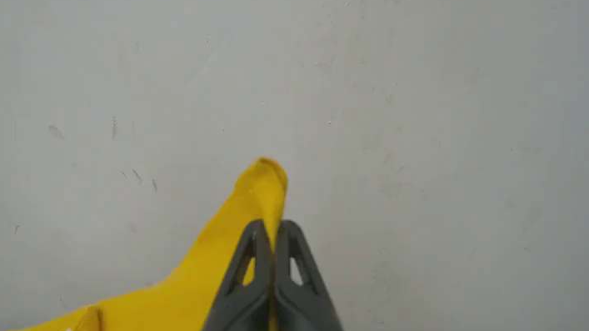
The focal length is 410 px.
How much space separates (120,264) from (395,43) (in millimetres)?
407

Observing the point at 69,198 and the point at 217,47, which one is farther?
the point at 69,198

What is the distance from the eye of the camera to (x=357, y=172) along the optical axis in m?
0.441

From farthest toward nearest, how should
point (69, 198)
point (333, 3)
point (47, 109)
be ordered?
point (69, 198) > point (47, 109) > point (333, 3)

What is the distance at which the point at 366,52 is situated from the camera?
1.261ft

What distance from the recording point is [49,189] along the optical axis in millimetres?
448

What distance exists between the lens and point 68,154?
1.405ft

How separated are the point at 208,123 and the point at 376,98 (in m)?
0.167

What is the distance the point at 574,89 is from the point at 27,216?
0.601m

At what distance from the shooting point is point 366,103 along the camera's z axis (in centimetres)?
40.6

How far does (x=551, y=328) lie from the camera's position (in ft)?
1.833

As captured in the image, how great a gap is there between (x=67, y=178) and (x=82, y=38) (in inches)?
6.25

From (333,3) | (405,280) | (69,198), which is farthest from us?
(405,280)

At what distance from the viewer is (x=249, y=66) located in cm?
38.9

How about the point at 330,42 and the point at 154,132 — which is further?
the point at 154,132

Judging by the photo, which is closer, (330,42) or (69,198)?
(330,42)

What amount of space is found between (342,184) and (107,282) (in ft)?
1.078

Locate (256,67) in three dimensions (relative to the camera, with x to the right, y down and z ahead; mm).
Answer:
(-37, -92, 389)

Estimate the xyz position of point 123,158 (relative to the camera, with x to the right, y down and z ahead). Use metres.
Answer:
(-0.184, -0.007, 0.431)

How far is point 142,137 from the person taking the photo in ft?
1.381

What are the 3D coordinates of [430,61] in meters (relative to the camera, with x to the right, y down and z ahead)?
(0.124, -0.096, 0.388)

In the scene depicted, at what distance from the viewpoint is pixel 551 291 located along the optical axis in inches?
20.66

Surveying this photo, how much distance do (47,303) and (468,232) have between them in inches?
21.68
